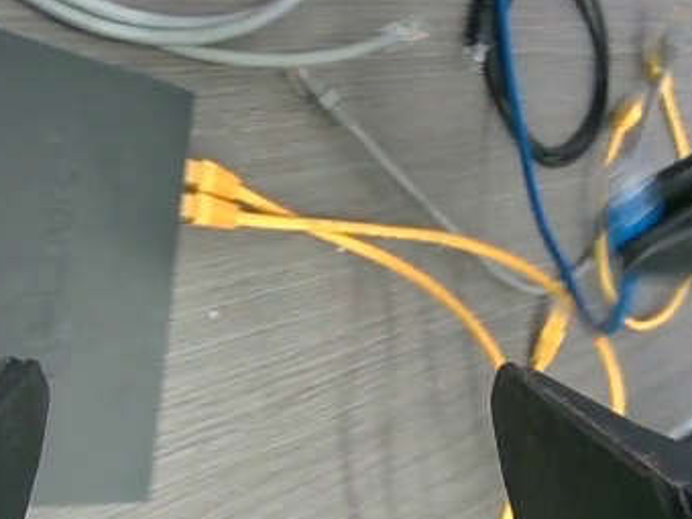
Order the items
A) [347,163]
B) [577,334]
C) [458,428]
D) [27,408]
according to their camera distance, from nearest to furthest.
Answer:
1. [27,408]
2. [347,163]
3. [458,428]
4. [577,334]

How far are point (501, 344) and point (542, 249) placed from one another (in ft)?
0.236

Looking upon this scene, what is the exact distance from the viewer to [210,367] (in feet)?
1.115

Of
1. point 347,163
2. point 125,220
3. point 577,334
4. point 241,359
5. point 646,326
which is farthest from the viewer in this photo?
point 646,326

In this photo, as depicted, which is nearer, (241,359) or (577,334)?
(241,359)

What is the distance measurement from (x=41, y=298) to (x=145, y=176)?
6.0 centimetres

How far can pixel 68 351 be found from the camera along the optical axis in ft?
0.886

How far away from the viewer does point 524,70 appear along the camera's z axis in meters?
0.501

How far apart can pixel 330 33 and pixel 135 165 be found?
0.145 meters

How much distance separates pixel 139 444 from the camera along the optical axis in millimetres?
288

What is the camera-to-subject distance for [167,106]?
30.0cm

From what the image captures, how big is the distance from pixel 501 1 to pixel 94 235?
0.299 meters

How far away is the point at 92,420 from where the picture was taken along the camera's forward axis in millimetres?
276

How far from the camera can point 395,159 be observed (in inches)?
16.58

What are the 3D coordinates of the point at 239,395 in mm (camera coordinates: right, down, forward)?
(-47, 60, 350)

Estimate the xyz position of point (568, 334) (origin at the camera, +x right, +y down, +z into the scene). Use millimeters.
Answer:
(144, 49, 530)

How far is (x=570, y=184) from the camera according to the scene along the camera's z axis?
53.3 centimetres

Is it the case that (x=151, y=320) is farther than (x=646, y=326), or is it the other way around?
(x=646, y=326)

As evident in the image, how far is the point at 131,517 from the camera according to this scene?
0.312 metres

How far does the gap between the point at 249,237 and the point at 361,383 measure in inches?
3.91

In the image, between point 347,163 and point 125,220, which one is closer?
point 125,220

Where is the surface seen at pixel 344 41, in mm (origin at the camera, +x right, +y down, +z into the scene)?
(-1, -107, 399)
